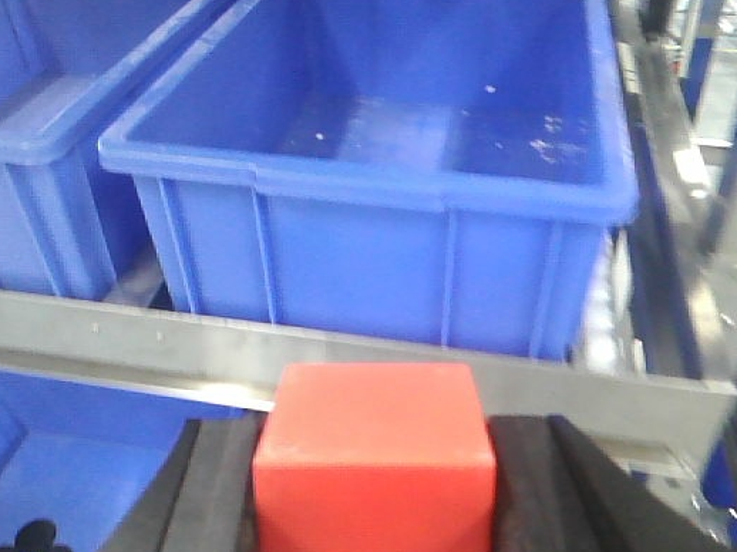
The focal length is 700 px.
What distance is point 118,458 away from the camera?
112.6cm

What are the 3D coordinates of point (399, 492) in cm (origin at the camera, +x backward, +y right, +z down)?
(-9.3, 0.4, 2.8)

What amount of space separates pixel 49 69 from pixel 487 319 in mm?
754

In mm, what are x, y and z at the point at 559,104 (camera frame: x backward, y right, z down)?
(-827, 224, -201)

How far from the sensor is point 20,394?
1.065 m

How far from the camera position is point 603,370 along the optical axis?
1.639 feet

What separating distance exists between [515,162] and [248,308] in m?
0.364

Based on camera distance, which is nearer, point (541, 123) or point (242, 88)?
point (242, 88)

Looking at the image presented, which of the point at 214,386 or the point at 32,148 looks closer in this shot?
the point at 32,148

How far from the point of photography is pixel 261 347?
54.0 cm

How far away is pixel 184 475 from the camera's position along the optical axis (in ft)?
0.309

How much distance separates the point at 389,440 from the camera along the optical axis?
0.315 ft

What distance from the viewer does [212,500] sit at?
0.295 ft

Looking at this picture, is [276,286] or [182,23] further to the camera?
[182,23]

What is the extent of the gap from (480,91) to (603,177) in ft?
1.346

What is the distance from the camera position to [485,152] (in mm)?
779

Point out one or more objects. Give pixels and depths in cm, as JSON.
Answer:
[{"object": "wrong bin", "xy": [345, 256], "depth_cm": 48.8}, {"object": "red block", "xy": [374, 440], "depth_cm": 9.6}]

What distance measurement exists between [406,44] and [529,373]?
0.476m
